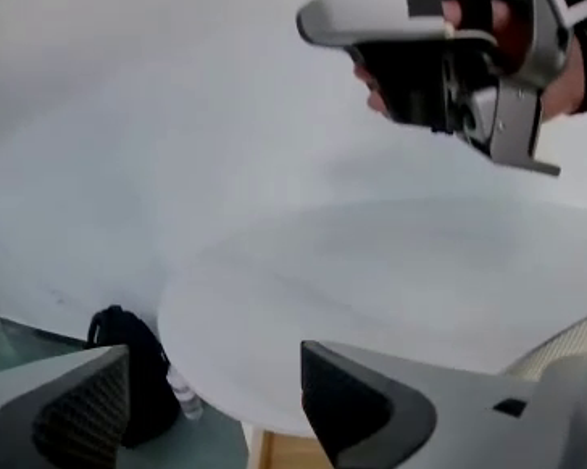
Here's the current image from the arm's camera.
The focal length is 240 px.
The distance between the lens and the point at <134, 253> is 80.8 cm.
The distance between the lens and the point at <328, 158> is 68.8 cm.
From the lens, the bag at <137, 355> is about 77.4 cm away.
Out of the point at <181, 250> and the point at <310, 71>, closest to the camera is the point at <310, 71>.
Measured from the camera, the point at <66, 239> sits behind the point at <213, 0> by 28.5 cm.
